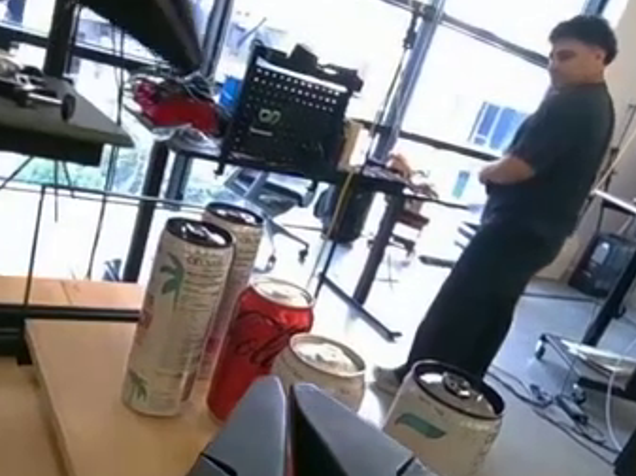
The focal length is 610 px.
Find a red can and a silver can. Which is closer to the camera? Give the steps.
Red can: pixel (274, 314), depth ≈ 47.3 cm
Silver can: pixel (319, 363), depth ≈ 39.4 cm
Comparison: 39.4 < 47.3
Closer: silver can
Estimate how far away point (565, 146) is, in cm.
188.2
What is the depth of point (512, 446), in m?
2.516
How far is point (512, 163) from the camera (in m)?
1.952
